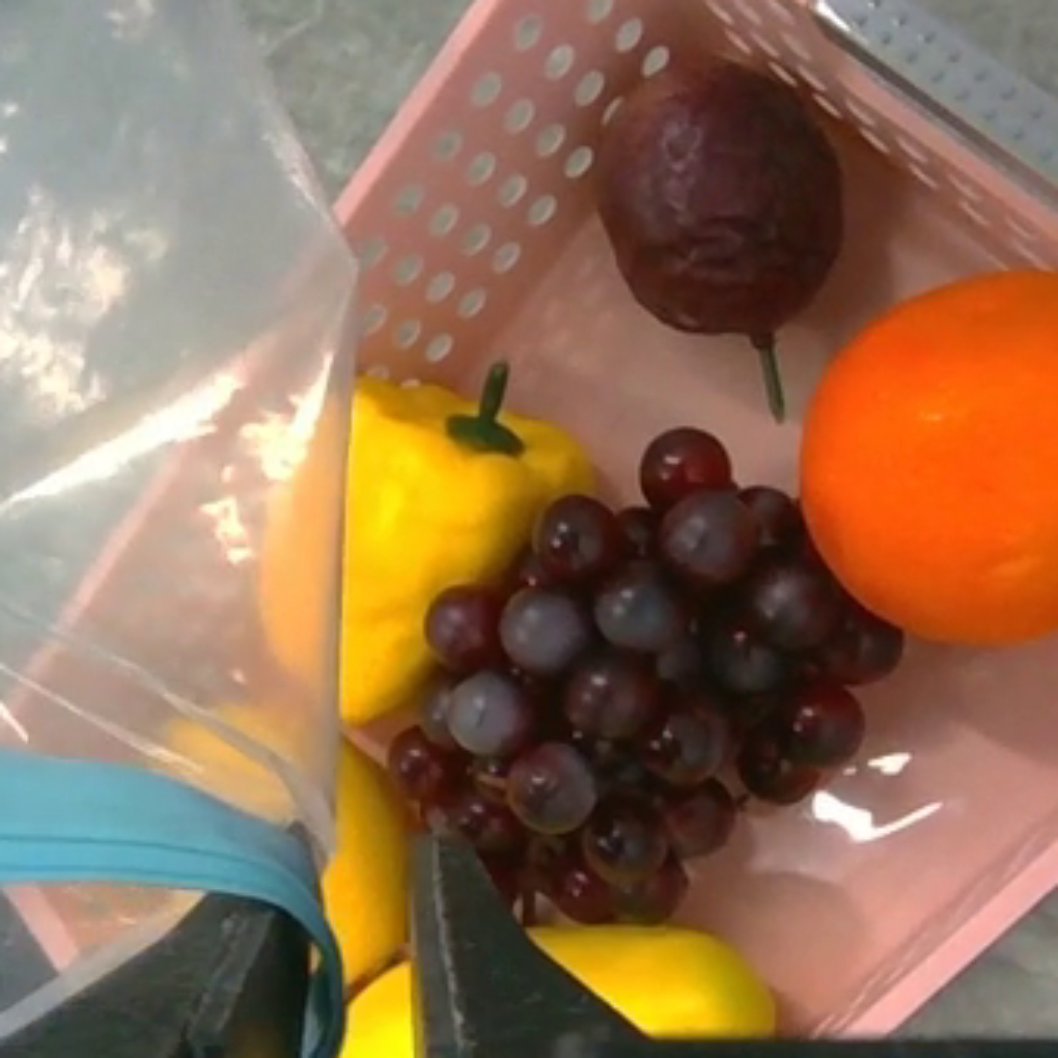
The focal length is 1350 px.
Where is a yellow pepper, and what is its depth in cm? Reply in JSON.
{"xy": [462, 468], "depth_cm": 31.6}
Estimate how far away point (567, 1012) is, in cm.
8.9
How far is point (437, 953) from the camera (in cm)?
10.2
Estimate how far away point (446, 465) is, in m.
0.315
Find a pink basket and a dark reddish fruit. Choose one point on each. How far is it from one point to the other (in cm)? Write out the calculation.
Pink basket: pixel (1028, 742), depth ≈ 31.2 cm
Dark reddish fruit: pixel (717, 172), depth ≈ 29.5 cm
Difference across the image ≈ 14.6 cm
Depth difference = 31.2 - 29.5 = 1.7 cm
Distance = sqrt(difference across the image^2 + depth difference^2) = sqrt(14.6^2 + 1.7^2) = 14.7 cm
